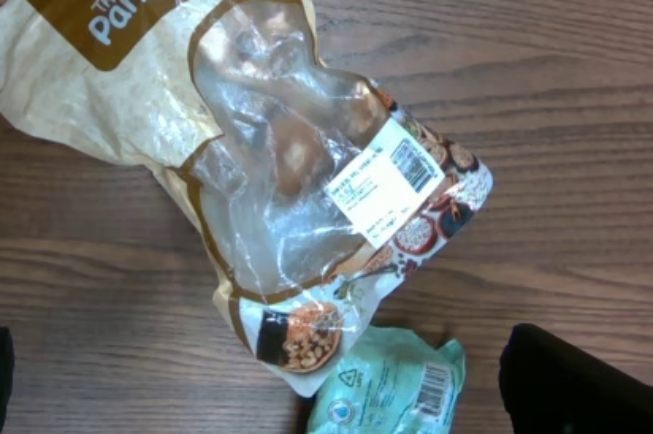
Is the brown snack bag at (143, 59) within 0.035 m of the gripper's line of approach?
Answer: no
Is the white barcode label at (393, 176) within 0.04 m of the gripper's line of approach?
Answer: no
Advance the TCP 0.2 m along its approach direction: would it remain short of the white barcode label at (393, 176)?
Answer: no
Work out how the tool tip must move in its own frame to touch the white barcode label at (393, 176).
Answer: 0.064 m to the right, 0.035 m down and 0.135 m forward
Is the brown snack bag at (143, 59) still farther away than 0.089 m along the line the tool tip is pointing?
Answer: yes
